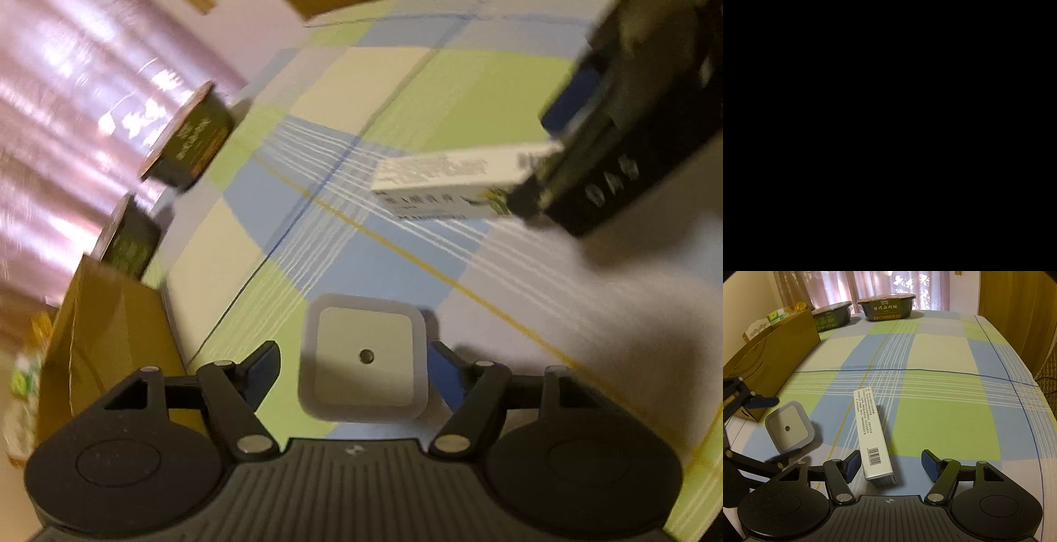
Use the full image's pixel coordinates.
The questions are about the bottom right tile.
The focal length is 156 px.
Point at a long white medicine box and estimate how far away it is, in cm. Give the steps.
Location: (872, 435)
Edges: (858, 441), (883, 435)
Span in the image = sqrt((883 - 858)^2 + (441 - 435)^2) = 26 px
Actual span ≈ 2.7 cm
Distance = focal length * actual span / span in the image = 156 * 2.7 / 26 = 16.2 cm
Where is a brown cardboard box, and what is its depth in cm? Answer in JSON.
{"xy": [772, 362], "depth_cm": 27.5}
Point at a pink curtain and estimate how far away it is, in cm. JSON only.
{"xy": [873, 283], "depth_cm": 106.3}
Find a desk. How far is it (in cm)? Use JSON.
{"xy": [942, 417], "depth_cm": 21.2}
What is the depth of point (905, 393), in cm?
25.0
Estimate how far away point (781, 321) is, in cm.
37.4
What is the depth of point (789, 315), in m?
0.94
